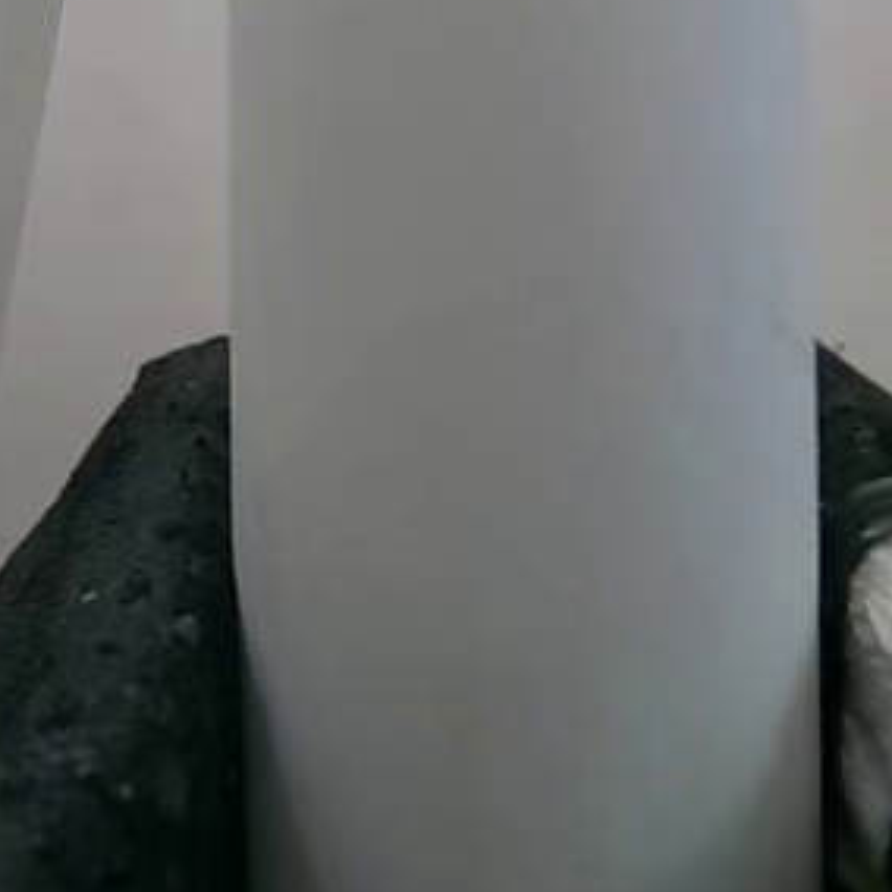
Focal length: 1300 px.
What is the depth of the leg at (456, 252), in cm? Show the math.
Actual size ≈ 2.8 cm
Edges: (232, 258), (797, 244)
Size in the image = sqrt((797 - 232)^2 + (258 - 244)^2) = 565 px
Depth = focal length * actual size / size in the image = 1300 * 2.8 / 565 = 6.4 cm
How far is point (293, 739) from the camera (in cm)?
6.5
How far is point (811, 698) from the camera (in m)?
0.066
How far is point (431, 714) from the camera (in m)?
0.061
